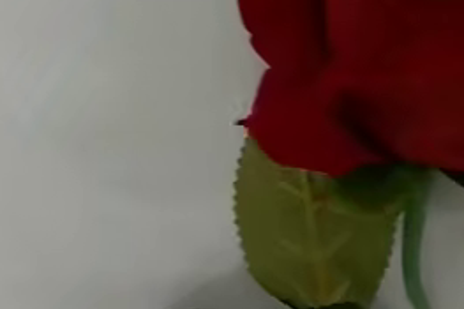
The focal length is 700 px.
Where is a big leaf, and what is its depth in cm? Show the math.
Position in the image: (297, 237)
Endpoints: (234, 204), (382, 275)
Size in the image = √((382 − 234)² + (275 − 204)²) = 164 px
Physical size ≈ 4.6 cm
Distance = focal length × physical size / size in the image = 700 × 4.6 / 164 = 19.6 cm
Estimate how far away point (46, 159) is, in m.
0.19
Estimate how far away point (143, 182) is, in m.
0.19
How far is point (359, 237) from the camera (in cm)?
19.1
